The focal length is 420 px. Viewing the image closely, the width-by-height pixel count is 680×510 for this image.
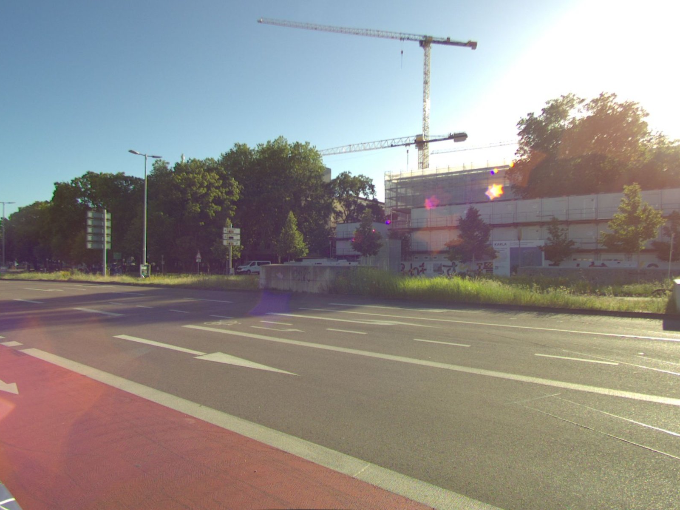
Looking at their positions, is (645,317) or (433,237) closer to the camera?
(645,317)

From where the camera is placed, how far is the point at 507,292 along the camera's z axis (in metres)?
12.6

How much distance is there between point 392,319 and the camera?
34.2 feet

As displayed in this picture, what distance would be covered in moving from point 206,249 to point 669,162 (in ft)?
191

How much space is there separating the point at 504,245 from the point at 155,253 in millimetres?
49381

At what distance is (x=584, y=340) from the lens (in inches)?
304

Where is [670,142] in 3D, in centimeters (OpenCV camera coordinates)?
(4294, -1425, 5882)

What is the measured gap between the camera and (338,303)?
1430cm

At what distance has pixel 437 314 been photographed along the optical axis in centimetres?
1121

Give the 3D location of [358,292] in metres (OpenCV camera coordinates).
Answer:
(0.65, 1.33, 15.56)

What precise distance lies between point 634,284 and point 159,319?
26034mm

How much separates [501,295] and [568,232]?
37339 millimetres

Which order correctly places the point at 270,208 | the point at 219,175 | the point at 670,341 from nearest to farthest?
the point at 670,341 < the point at 219,175 < the point at 270,208

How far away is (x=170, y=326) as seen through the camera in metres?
9.45

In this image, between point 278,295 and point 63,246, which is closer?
point 278,295

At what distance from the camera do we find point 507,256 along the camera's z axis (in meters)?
46.7

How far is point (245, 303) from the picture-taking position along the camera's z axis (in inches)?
567

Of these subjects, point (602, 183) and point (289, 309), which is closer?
point (289, 309)

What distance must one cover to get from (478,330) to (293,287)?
9.79 meters

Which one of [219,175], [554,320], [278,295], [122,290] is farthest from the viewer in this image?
[219,175]

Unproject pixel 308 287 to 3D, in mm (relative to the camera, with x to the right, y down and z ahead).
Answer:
(-1276, 1258, 16812)

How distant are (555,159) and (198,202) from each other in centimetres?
4946

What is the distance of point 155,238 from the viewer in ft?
190
